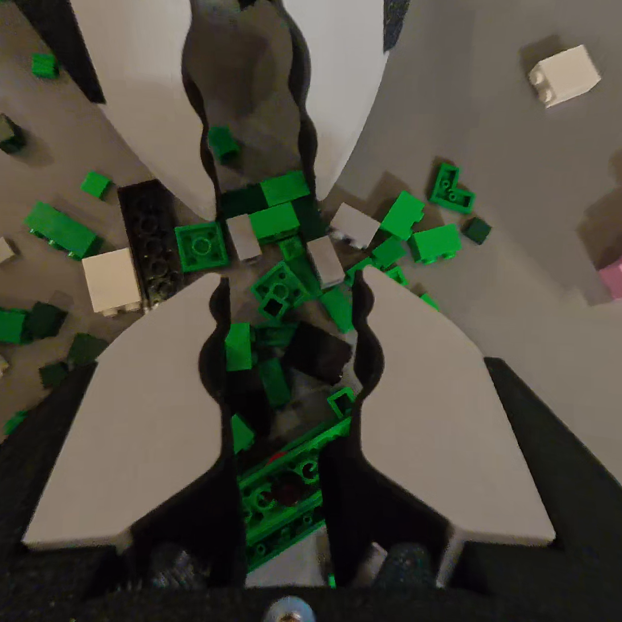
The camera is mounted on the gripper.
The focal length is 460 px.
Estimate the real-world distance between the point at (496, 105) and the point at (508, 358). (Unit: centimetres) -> About 10.0cm.
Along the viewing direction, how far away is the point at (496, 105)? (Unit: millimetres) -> I'd say 184mm.
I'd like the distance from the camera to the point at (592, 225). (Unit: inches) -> Maybe 7.1in.
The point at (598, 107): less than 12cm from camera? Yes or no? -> no
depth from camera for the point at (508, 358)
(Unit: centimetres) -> Approximately 17.2cm.
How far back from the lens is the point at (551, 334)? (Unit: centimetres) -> Looks like 17.4cm.
